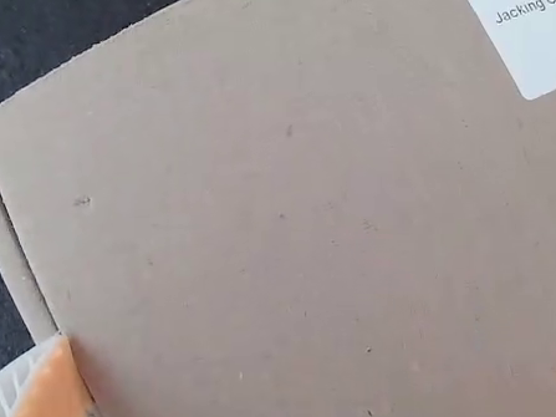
Between the surface at 394,196 and the surface at 131,131, how far is it? 4.6 centimetres
Please report the distance between the lens and the surface at 546,52. 12.3 centimetres
Camera-to-surface at 233,356 range? 11.1 centimetres
At what distance from the camera does the surface at 126,253 appear? 11.1 centimetres
What's the range from the camera to the surface at 131,131? 11.2 centimetres
Estimate the camera's range to the surface at 526,9. 12.4 centimetres
In this picture, how far from the camera is the surface at 394,196? 11.4 centimetres
